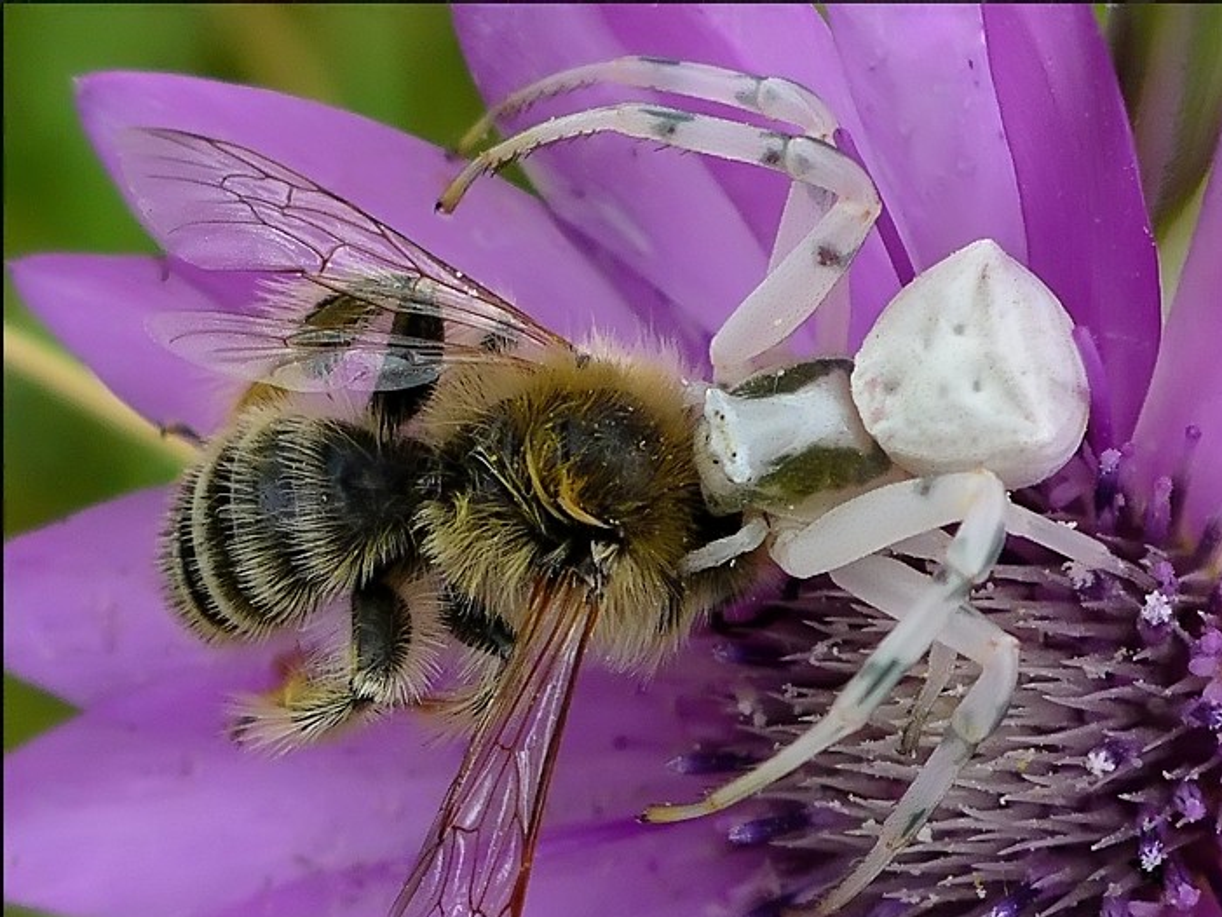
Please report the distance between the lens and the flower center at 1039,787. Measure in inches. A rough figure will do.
2
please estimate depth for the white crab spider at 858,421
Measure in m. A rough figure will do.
0.04
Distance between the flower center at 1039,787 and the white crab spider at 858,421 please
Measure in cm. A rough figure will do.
1
